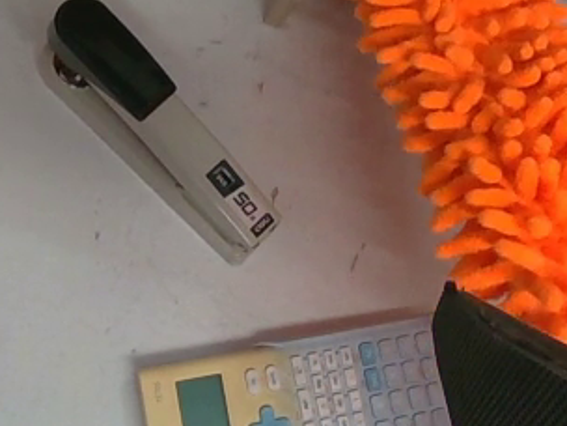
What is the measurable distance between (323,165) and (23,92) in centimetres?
16.6

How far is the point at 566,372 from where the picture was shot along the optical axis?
10.1 cm

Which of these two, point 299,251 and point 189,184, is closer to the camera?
point 189,184

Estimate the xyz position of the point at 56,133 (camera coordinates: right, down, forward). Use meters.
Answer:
(-0.118, -0.041, 0.371)

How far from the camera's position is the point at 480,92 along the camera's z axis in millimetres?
302

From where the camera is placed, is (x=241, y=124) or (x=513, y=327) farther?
(x=241, y=124)

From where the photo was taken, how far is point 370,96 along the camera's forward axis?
43.1 centimetres

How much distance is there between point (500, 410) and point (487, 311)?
1.8 centimetres

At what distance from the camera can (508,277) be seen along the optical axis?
0.272 metres

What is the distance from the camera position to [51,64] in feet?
1.217

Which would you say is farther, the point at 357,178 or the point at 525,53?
the point at 357,178

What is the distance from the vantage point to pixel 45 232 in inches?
14.08

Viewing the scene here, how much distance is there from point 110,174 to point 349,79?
0.493ft

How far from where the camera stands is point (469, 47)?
12.45 inches

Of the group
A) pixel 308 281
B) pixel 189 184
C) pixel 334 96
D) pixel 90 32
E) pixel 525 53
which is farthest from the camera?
pixel 334 96

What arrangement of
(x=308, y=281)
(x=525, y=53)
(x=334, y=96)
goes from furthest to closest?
(x=334, y=96) > (x=308, y=281) > (x=525, y=53)

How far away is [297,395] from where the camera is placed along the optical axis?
0.360 meters

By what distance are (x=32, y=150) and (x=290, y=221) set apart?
0.140m

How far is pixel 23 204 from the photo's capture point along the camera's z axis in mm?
357

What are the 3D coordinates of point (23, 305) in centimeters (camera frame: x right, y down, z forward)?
(-12.7, 4.5, 34.6)

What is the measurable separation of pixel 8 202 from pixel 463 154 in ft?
0.713

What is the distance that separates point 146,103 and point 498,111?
0.153 m

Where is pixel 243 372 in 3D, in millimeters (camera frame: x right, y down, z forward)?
(-20, 78, 356)
